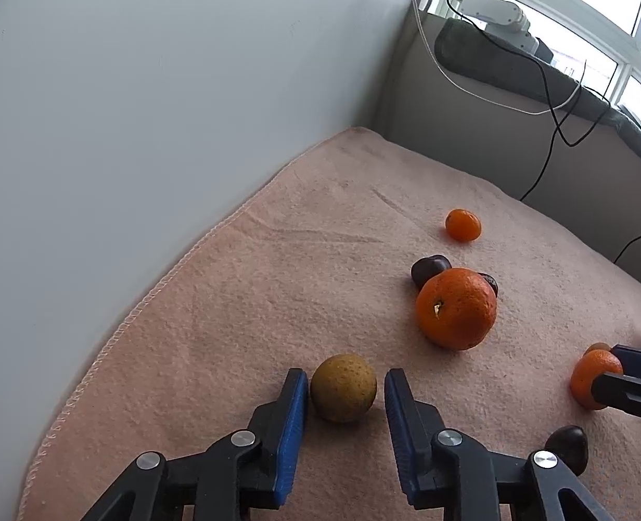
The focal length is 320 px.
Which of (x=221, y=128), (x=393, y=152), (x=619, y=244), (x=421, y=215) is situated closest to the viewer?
(x=221, y=128)

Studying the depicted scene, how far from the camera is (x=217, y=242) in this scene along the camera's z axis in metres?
0.163

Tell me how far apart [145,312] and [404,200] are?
20.7 centimetres

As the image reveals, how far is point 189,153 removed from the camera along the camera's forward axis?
0.124 meters

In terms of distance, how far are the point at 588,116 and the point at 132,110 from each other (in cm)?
54.6

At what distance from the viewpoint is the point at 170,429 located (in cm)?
9.5

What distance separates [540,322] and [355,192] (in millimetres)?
168

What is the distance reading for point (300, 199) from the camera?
8.61 inches

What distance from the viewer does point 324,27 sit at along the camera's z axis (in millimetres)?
178

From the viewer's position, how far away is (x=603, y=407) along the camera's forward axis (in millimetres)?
119

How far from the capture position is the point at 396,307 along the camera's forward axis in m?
0.164

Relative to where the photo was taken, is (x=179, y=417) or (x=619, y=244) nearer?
(x=179, y=417)

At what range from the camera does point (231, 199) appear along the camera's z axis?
0.585 ft

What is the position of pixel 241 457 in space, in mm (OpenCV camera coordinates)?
(-21, 48, 67)

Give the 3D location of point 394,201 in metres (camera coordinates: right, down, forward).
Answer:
(0.058, -0.048, 0.249)

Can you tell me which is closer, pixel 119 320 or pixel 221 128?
pixel 119 320

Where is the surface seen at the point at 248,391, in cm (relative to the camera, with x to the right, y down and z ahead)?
(-2.8, 4.9, 11.3)

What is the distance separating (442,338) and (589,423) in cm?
11.7

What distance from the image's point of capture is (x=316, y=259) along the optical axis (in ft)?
0.587

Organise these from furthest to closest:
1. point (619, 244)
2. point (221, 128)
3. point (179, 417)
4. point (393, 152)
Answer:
point (619, 244) → point (393, 152) → point (221, 128) → point (179, 417)

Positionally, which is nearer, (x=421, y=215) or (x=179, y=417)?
(x=179, y=417)

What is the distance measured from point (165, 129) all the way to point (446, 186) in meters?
0.265

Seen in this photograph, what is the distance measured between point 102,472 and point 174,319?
0.072 m
